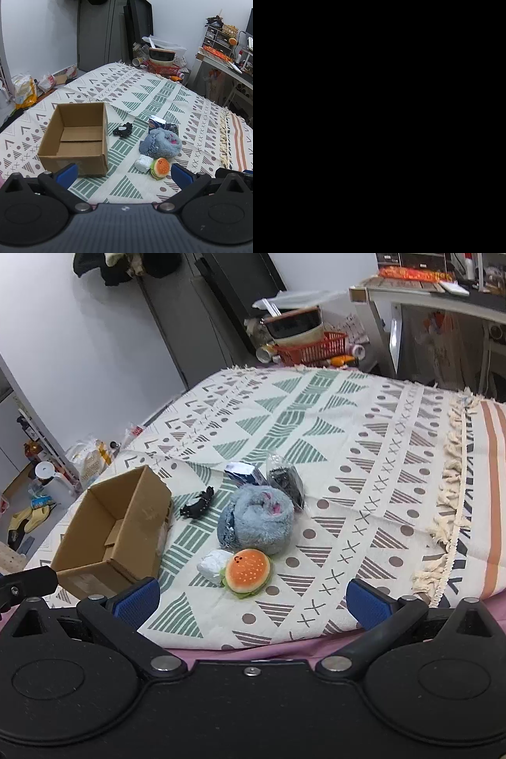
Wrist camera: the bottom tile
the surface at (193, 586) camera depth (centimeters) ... 37
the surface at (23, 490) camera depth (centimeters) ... 190
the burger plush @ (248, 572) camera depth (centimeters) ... 33
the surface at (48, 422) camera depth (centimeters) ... 120
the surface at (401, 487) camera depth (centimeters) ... 39
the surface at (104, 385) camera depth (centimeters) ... 139
